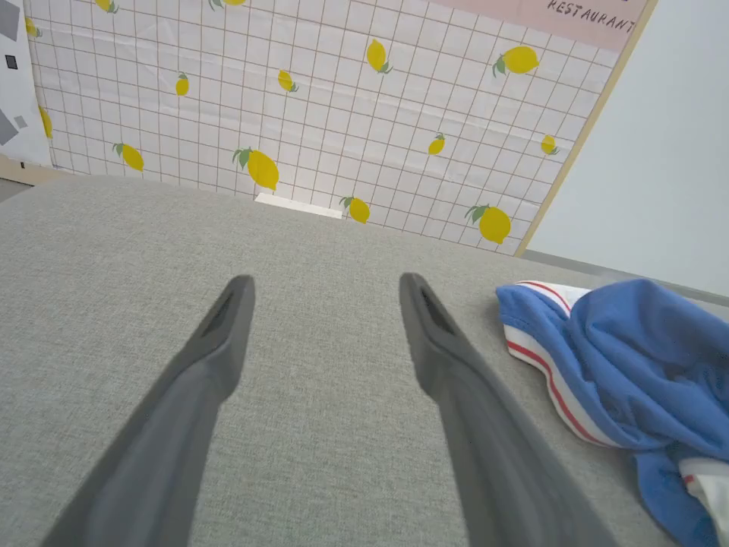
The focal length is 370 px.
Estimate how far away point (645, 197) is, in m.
1.031
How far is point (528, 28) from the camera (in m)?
0.702
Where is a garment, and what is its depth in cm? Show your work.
Pixel: (673, 382)
Opposite edges: (648, 281), (648, 510)
Span in the image = 510 - 281 = 229 px
Actual span: about 13.0 cm
Distance from the camera = focal length * actual span / span in the image = 370 * 13.0 / 229 = 21.0 cm
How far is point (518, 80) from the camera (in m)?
0.750
